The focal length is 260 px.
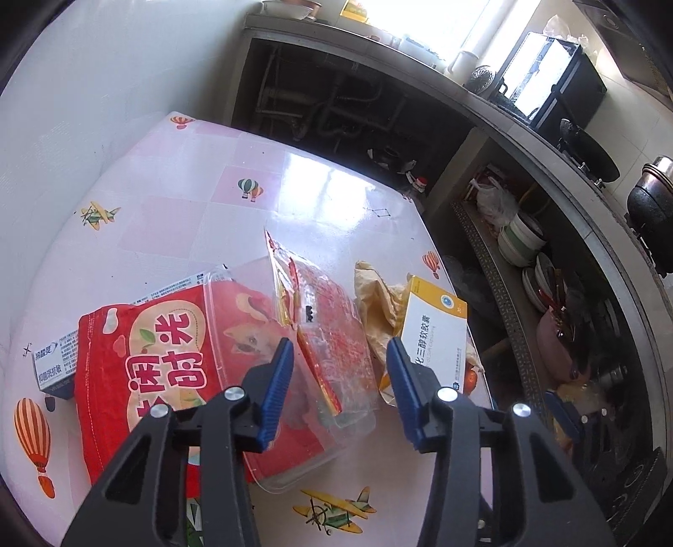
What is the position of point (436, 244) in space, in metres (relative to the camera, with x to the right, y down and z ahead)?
(0.480, -0.187, 1.166)

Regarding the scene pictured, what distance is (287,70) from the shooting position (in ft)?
3.289

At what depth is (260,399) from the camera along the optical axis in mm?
76

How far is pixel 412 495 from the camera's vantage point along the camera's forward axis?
0.559 feet

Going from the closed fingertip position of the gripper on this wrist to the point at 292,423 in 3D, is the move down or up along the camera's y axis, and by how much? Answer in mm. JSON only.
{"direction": "down", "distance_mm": 44}

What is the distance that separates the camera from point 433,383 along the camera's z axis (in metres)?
0.085

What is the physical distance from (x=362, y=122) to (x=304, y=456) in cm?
139.2

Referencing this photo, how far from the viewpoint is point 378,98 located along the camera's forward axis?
1.029 meters

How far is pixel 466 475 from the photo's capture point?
43mm

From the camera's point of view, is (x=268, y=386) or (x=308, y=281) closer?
(x=268, y=386)

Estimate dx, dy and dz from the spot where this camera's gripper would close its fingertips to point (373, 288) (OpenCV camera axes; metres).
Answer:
(0.033, -0.031, 0.097)

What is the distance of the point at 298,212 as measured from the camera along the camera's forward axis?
340mm

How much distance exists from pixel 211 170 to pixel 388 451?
1.377 feet

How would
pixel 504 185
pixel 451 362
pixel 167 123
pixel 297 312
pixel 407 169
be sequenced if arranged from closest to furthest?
1. pixel 297 312
2. pixel 451 362
3. pixel 167 123
4. pixel 504 185
5. pixel 407 169

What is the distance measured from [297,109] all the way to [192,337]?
1446mm

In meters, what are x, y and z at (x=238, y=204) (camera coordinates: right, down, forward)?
(-0.128, -0.103, 0.309)

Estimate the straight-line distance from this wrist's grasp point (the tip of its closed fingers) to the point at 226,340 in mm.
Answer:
65

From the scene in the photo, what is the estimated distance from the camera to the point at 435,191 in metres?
1.028

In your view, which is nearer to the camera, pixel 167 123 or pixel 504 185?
pixel 167 123

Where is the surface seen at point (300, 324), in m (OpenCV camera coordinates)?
(-0.017, 0.020, 0.121)

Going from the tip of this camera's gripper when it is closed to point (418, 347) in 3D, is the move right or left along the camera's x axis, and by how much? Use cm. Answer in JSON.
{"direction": "right", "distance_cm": 6.5}

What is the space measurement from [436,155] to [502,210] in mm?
634

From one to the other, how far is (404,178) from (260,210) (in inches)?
33.91

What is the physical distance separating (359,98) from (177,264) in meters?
1.247

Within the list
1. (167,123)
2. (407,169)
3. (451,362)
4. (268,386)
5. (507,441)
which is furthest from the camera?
(407,169)

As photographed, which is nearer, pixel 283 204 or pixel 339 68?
pixel 283 204

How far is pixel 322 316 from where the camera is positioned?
139 mm
